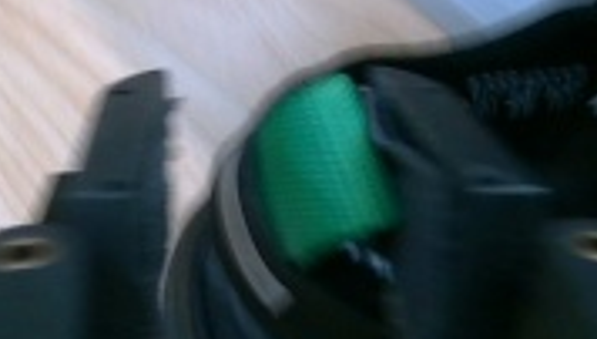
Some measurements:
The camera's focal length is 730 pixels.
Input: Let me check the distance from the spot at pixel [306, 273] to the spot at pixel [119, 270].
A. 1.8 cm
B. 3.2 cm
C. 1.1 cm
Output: B.
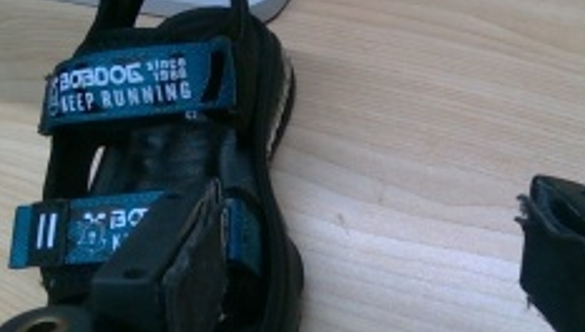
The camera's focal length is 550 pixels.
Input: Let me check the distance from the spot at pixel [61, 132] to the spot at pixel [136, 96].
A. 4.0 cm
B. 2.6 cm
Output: A.
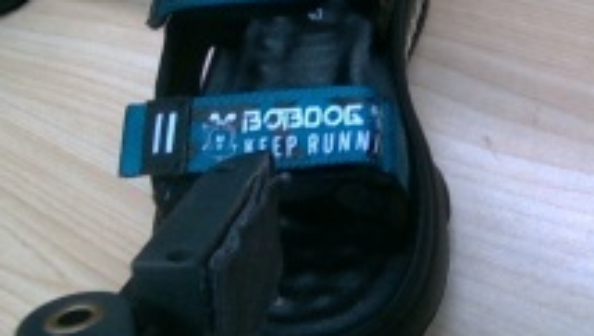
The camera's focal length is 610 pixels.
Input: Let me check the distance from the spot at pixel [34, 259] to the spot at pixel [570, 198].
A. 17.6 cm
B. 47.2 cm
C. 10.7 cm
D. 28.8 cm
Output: A.
